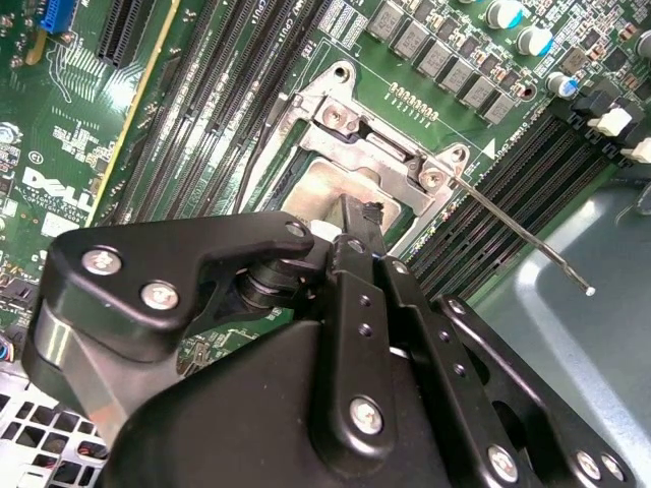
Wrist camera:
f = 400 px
Q1. Relative to the camera, is the spot at pixel [36, 355] farther off than the spot at pixel [340, 80]?
A1. No.

Q2. What's the depth of the spot at pixel [375, 384] in this frame? A rough figure will do.
A2. 70 millimeters.

Q3. Is the spot at pixel [457, 429] in front of the spot at pixel [362, 191], as seen from the camera?
A3. Yes.

Q4. how far away is the spot at pixel [342, 84] from the spot at pixel [375, 384]
A rough figure will do.
A4. 107 millimeters.

Q5. How far does the camera sit from the spot at pixel [342, 84]? A rough figure will do.
A5. 141 millimeters.

Q6. From the camera, how far is the spot at pixel [37, 79]? A rough figure will do.
A6. 137 millimeters.

Q7. How far is the spot at pixel [340, 80] from the spot at pixel [362, 191]? A rough figure will do.
A7. 41 millimeters.

